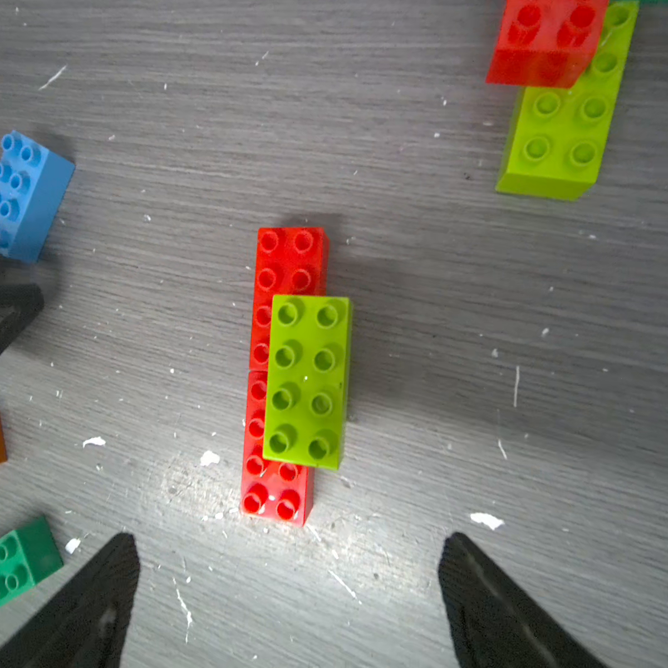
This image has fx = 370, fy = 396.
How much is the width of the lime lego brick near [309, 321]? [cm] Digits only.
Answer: 3.2
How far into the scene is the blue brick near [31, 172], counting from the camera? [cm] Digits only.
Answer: 21.9
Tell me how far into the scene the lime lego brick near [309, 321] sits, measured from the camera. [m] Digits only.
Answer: 0.151
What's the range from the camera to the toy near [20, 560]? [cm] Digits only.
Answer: 21.4
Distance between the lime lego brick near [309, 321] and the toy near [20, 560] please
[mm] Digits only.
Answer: 215
